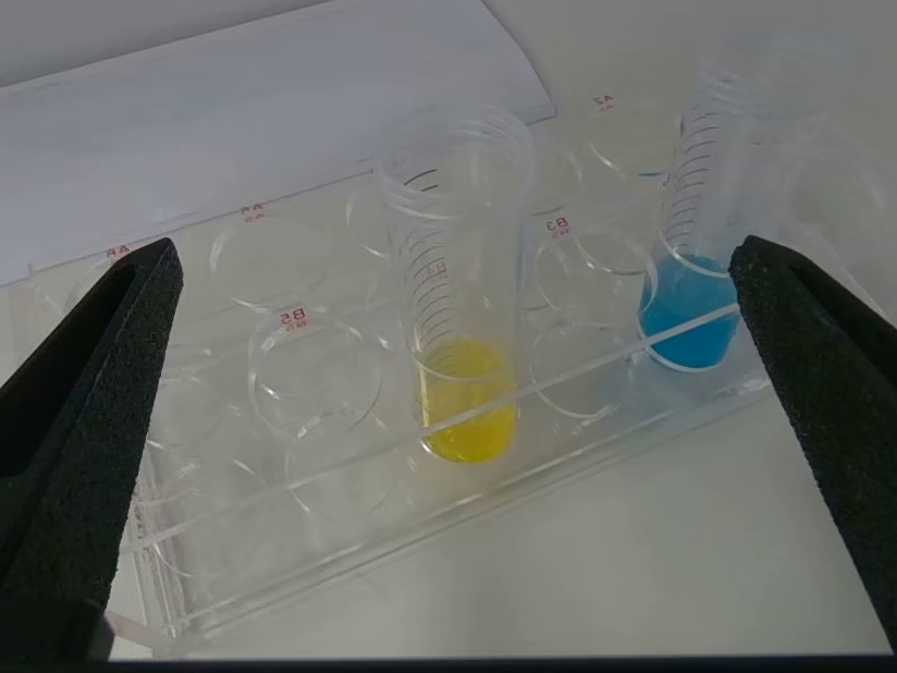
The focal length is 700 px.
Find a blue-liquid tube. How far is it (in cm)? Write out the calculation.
Position in the image: (724, 171)
Edges: (671, 169), (787, 206)
Apparent size = √((787 − 671)² + (206 − 169)²) = 122 px
Actual size ≈ 2.8 cm
Distance from the camera = focal length × actual size / apparent size = 700 × 2.8 / 122 = 16.1 cm
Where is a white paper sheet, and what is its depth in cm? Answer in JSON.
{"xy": [95, 160], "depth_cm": 29.1}
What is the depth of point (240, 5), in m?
0.34
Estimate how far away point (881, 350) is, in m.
0.09
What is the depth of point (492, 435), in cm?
18.7
